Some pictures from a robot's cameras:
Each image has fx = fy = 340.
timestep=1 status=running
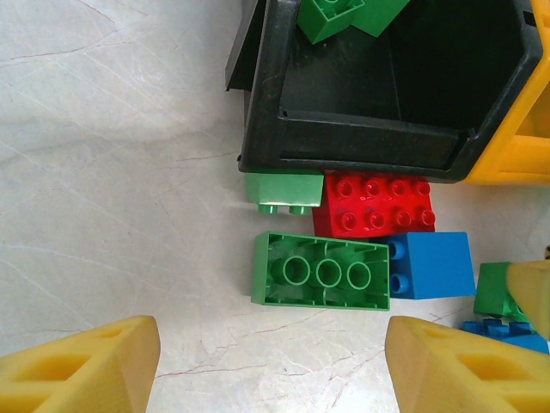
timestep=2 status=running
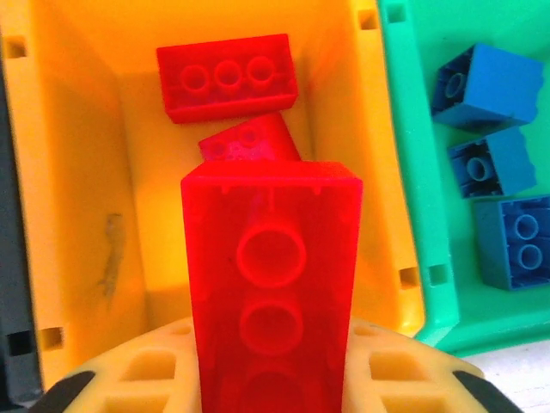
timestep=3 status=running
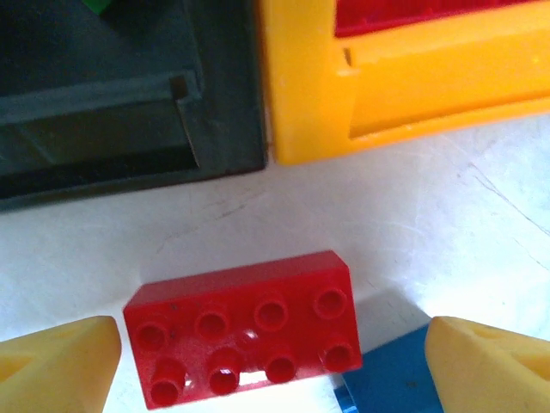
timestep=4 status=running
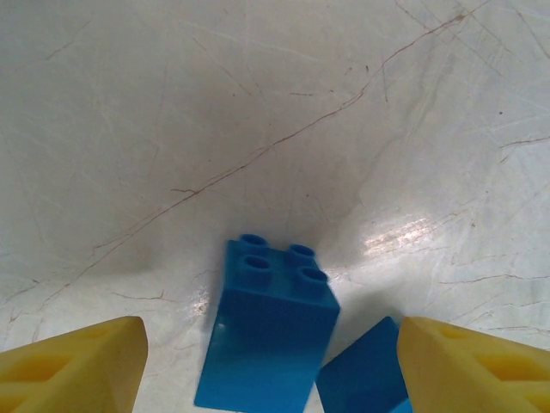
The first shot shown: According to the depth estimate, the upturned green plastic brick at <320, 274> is 16 centimeters from the camera.
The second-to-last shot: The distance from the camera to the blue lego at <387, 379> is 10 centimeters.
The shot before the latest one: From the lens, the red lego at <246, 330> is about 9 centimeters away.
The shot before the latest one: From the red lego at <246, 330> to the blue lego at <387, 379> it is 5 centimeters.
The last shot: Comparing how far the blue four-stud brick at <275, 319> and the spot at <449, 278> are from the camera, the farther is the spot at <449, 278>.
